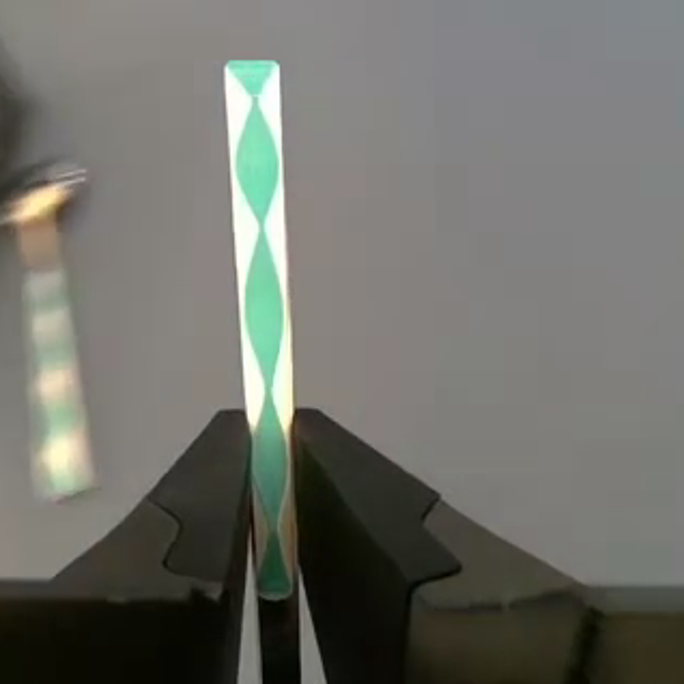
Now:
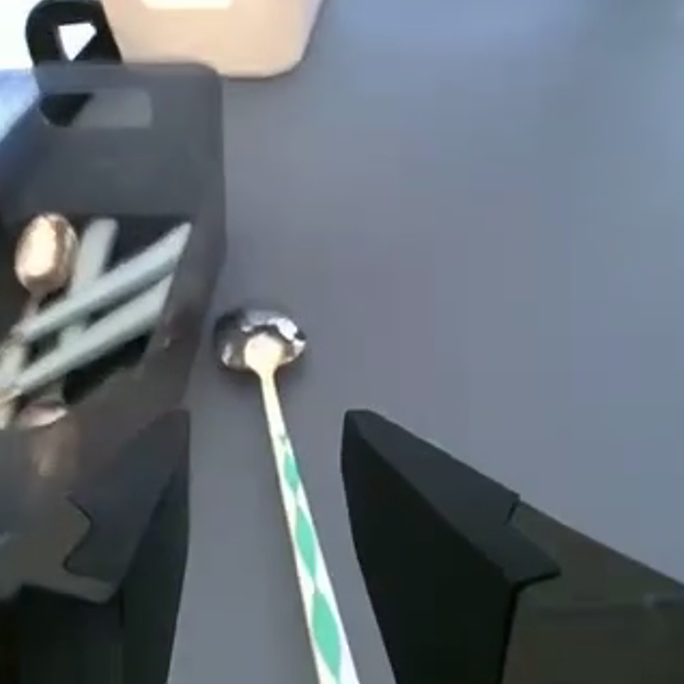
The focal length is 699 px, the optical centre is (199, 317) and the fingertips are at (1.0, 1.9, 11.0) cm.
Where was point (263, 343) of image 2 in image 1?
[38, 195]
